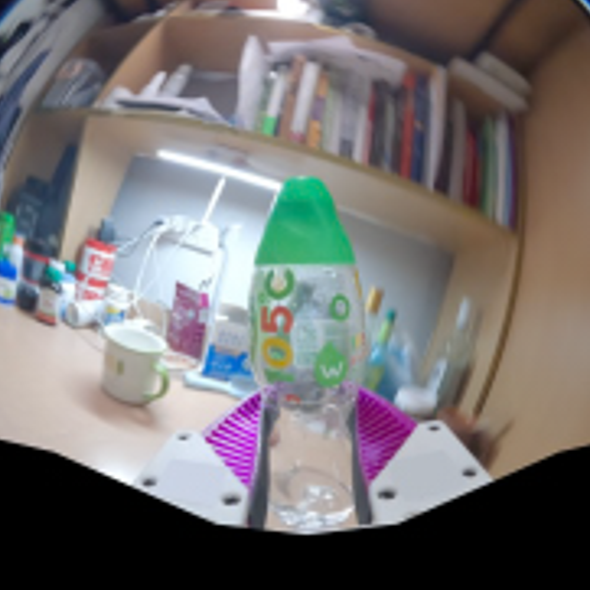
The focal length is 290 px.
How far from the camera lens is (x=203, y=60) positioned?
0.612m

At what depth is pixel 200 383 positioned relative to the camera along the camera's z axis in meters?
0.482

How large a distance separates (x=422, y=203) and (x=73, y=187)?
77.0 centimetres

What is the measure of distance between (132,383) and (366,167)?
1.599 ft

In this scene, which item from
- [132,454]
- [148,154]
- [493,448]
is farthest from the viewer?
[148,154]

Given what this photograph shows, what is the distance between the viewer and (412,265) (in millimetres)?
813

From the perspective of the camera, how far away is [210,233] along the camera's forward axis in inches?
30.98

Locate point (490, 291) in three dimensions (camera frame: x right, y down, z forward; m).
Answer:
(0.424, 0.000, 0.515)

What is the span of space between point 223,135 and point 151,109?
0.143 metres

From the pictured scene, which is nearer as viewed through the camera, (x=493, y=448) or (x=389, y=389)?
(x=493, y=448)

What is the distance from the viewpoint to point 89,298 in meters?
0.569

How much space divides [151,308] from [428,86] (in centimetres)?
85.4

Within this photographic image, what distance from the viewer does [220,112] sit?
2.485ft

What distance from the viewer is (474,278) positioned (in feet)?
1.945

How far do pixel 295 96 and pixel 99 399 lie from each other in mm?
619

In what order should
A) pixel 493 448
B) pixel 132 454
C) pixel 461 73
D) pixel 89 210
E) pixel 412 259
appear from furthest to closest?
pixel 412 259
pixel 89 210
pixel 461 73
pixel 493 448
pixel 132 454

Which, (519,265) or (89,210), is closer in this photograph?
(519,265)

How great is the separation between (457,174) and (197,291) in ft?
1.925

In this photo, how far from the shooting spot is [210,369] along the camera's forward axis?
1.788 feet

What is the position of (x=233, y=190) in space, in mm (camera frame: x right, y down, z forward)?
(-188, -309, 801)

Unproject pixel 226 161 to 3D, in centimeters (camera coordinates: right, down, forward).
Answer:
(-13.4, -25.4, 49.4)

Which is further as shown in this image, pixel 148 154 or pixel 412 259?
pixel 412 259

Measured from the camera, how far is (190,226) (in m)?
0.774
